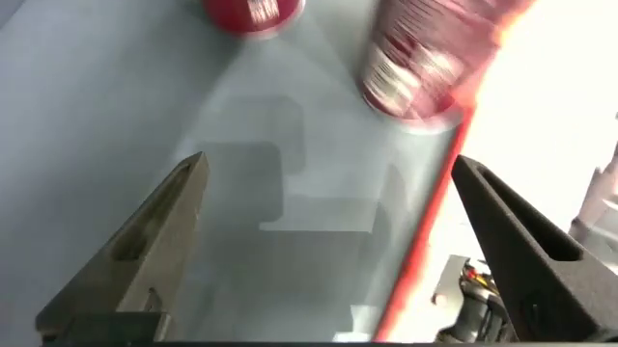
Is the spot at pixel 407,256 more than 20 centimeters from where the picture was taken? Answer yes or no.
No

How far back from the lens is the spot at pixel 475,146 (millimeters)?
189 millimeters

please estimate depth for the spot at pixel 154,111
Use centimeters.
19.6 centimeters

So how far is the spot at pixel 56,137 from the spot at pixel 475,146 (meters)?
0.261 meters

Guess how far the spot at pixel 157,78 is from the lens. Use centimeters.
20.3 centimeters

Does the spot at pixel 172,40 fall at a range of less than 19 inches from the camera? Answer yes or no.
Yes

